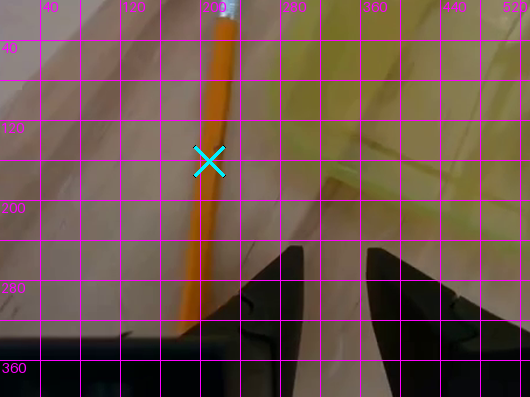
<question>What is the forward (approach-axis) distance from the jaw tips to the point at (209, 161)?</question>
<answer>2.2 centimeters</answer>
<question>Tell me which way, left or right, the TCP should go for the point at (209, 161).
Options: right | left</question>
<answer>left</answer>
